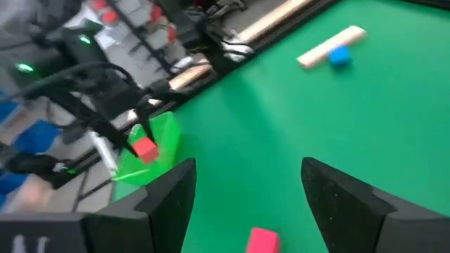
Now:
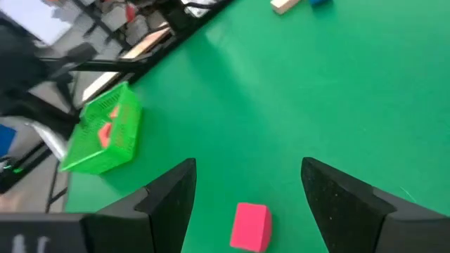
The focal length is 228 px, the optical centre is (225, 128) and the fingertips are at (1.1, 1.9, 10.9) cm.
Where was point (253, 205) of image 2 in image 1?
[266, 230]
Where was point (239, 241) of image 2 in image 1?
out of view
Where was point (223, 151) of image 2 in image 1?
[246, 181]
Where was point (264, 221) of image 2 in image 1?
[274, 246]
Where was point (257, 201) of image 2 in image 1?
[270, 228]
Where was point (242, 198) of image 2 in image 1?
[257, 225]
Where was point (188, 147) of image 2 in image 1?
[217, 173]
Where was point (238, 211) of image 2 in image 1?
[252, 235]
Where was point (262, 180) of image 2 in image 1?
[276, 212]
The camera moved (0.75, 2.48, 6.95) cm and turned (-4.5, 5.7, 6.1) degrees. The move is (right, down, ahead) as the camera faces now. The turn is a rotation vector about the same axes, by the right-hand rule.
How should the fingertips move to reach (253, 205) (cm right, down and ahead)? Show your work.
Same point in image 1: (266, 230)
Lens distortion: small
Corrected for the turn = (266, 230) rotated by (4.5, -5.7, -6.1) degrees = (251, 204)
Disparity in x = 251 - 253 = -2 px, too small to triangulate
Estimated depth ≈ 20.9 cm
Right of the camera = (x - centre x) × depth / focal length = (253 - 225) × 20.9 / 228 = 2.6 cm
Down from the camera = (y - centre y) × depth / focal length = (205 - 128) × 20.9 / 228 = 7.1 cm
Offset = (right, down, depth) - fingertips = (2.6, 7.1, 20.9) - (1.1, 1.9, 10.9) = (1.5, 5.2, 10.0) cm
Is that point where the fingertips would close? no
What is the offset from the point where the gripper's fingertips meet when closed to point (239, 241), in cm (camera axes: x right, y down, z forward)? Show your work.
Same point in image 1: out of view, so can't triangulate
Estimated depth ≈ 19.9 cm
Right of the camera = (x - centre x) × depth / focal length = (239 - 225) × 19.9 / 228 = 1.2 cm
Down from the camera = (y - centre y) × depth / focal length = (241 - 128) × 19.9 / 228 = 9.9 cm
Offset = (right, down, depth) - fingertips = (1.2, 9.9, 19.9) - (1.1, 1.9, 10.9) = (0.1, 8.0, 9.0) cm
Is that point where the fingertips would close? no
